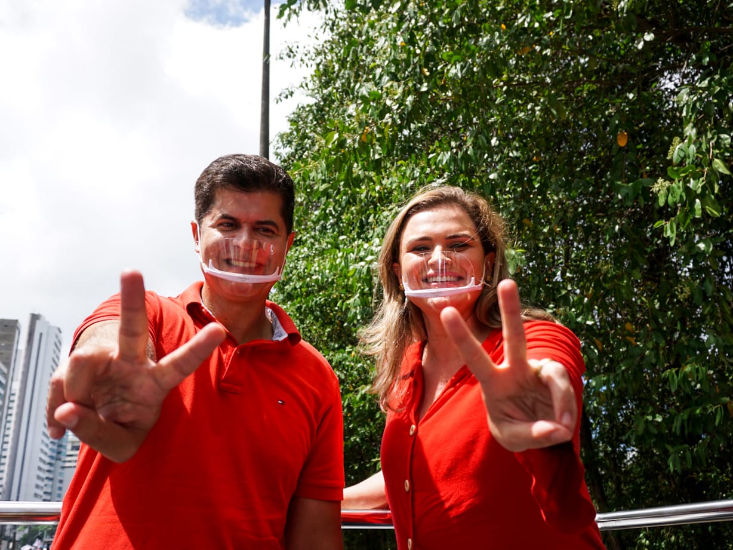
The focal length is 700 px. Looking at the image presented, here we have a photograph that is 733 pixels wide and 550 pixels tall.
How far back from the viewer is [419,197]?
88.2 inches

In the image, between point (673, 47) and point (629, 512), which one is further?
point (673, 47)

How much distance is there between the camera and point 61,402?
1.28m

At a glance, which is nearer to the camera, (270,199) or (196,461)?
(196,461)

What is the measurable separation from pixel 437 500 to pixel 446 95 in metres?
3.29

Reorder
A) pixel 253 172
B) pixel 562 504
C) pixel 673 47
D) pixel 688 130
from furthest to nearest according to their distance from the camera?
1. pixel 673 47
2. pixel 688 130
3. pixel 253 172
4. pixel 562 504

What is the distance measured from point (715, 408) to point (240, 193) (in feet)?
8.94

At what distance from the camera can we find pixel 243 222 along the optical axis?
6.66 ft

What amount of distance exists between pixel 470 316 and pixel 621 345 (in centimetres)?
229

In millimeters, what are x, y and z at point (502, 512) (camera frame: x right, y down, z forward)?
(326, 571, 1676)

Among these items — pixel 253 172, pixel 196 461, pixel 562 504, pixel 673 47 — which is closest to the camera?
pixel 562 504

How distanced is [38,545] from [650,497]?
26.5 ft

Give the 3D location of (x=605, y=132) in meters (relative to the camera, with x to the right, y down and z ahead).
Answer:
(1.58, -0.94, 4.60)

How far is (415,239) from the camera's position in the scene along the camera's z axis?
213cm

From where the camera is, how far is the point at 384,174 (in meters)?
5.95

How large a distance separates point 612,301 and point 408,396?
10.1ft

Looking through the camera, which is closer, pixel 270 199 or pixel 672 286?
pixel 270 199

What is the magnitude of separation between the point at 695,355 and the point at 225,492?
271 cm

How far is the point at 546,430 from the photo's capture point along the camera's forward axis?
4.06 ft

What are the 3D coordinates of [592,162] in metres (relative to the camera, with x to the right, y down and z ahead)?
(1.70, -0.85, 5.26)

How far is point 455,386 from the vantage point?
1932 millimetres

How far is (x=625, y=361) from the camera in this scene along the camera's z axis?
3.80m

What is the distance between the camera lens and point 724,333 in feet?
11.5
